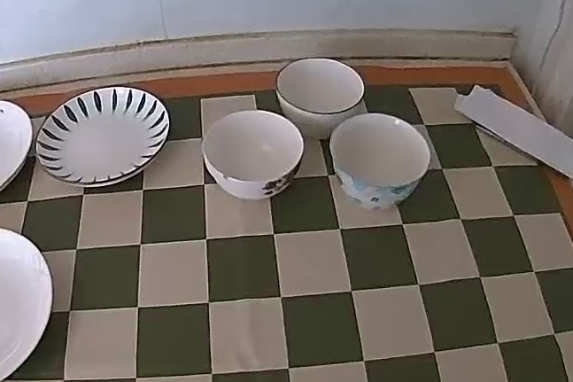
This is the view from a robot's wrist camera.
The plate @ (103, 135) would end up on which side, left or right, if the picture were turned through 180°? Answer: right
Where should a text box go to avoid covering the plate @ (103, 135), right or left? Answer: right
